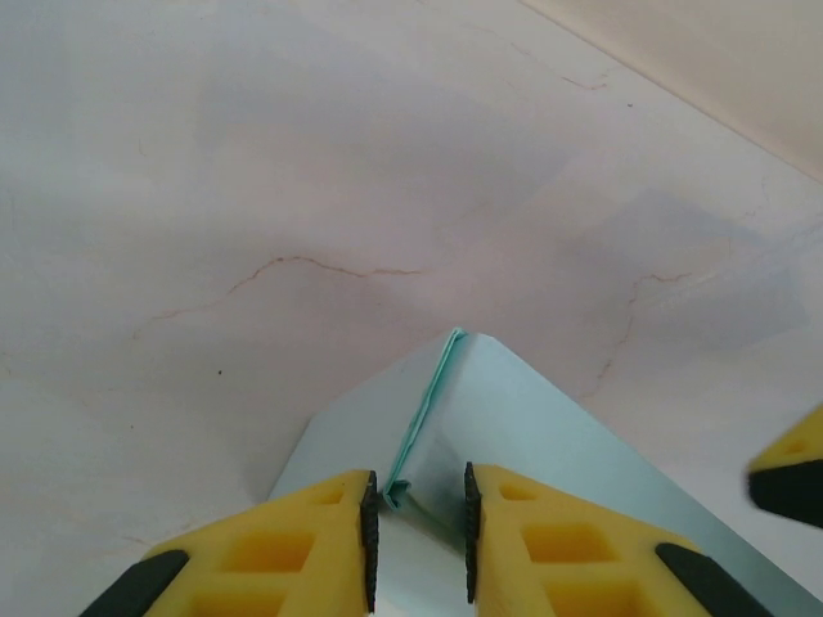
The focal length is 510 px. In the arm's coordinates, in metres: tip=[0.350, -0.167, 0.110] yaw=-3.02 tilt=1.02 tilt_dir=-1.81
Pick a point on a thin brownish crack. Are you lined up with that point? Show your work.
Thin brownish crack: pixel (172, 314)
Spot straight below the gripper: (420, 495)
Gap right in the picture ~ -0.046 m
Gap up in the picture ~ 0.070 m
Picture right, in the arm's axes = (cos(yaw), sin(yaw)) = (cos(-3.02), sin(-3.02)) = (-0.993, -0.121)
Picture up, in the arm's axes = (-sin(yaw), cos(yaw)) = (0.121, -0.993)
Move = gap right * picture right + gap up * picture up = -0.046 * (-0.993, -0.121) + 0.070 * (0.121, -0.993) = (0.054, -0.064) m
New position = tip + move = (0.350, -0.167) + (0.054, -0.064) = (0.404, -0.231) m
Length of the move = sqrt(0.054**2 + (-0.064)**2) = 0.084 m
Lined up (within 0.02 m)? 0.084 >= 0.02, so no
